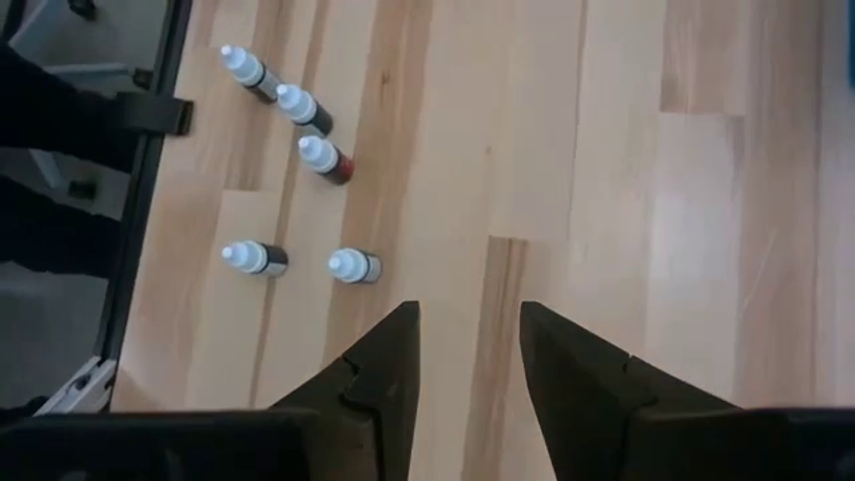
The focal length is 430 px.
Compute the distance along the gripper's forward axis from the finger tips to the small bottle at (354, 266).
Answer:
10.9 centimetres
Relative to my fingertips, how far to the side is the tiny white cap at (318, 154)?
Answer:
7.0 centimetres to the left
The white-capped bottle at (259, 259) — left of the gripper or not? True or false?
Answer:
true
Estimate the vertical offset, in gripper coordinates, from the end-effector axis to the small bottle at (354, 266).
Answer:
3.4 centimetres down
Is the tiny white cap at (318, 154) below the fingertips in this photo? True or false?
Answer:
false
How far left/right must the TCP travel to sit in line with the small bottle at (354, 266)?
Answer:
4.9 centimetres to the left
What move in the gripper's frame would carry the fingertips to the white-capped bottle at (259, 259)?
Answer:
10.5 centimetres to the left, then 3.9 centimetres down, then 12.8 centimetres forward
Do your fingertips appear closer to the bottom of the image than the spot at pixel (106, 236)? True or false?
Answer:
true
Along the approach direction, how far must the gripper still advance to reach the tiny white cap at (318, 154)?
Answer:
13.9 centimetres
